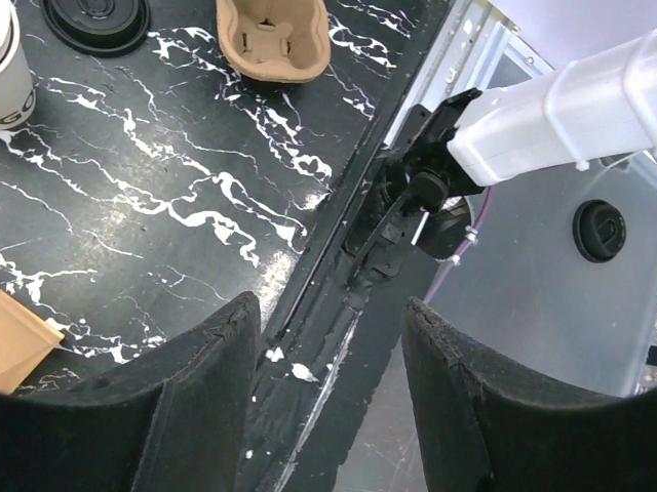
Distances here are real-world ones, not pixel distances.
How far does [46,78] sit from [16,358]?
23.9 cm

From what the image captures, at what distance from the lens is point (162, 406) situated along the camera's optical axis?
0.066 meters

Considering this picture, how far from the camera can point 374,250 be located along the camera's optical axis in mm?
471

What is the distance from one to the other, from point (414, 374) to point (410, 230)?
38.9 centimetres

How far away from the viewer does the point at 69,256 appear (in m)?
0.380

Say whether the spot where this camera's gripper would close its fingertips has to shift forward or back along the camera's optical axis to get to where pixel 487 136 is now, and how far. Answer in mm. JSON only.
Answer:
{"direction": "forward", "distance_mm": 178}

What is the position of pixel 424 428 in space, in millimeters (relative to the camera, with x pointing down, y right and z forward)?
(45, 24, 107)

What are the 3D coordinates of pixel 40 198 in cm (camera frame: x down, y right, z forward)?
(-4.0, -24.3, 37.6)

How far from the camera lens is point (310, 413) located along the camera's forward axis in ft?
1.458

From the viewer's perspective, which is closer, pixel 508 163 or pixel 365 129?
pixel 508 163

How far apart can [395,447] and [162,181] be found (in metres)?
0.362

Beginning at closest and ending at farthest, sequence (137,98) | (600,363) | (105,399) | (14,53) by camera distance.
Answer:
(105,399) → (14,53) → (137,98) → (600,363)

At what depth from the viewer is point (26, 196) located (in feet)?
1.223

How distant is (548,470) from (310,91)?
47.0 cm

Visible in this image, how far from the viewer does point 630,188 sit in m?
0.658

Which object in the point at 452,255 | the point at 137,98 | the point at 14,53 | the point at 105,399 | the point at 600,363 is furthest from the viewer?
the point at 600,363

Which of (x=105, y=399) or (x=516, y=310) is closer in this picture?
(x=105, y=399)

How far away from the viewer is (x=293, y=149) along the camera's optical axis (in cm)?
46.4

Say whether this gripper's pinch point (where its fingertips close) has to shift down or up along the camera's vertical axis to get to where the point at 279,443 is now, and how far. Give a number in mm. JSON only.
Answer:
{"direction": "down", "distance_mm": 173}

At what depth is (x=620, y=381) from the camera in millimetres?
610

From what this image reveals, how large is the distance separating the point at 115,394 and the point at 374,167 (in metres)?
0.451

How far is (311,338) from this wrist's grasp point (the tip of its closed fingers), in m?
0.314

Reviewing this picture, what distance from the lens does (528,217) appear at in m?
0.574

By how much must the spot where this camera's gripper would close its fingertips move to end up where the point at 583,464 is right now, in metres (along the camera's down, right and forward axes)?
(0.004, 0.027, -0.104)

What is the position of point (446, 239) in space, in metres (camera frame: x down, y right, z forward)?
(-0.008, 0.139, 0.521)

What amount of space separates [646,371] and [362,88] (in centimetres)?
57.5

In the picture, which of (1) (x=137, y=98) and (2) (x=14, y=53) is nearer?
(2) (x=14, y=53)
